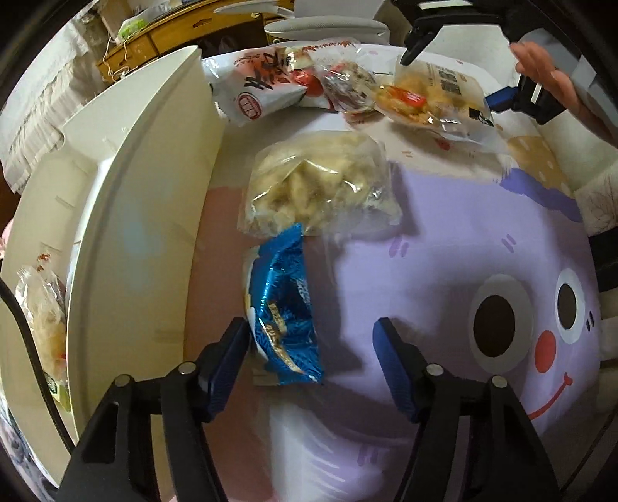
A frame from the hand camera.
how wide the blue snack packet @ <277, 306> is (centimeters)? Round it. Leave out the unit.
3

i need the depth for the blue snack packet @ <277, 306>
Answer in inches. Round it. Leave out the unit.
4

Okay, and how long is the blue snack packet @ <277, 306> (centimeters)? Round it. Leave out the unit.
7

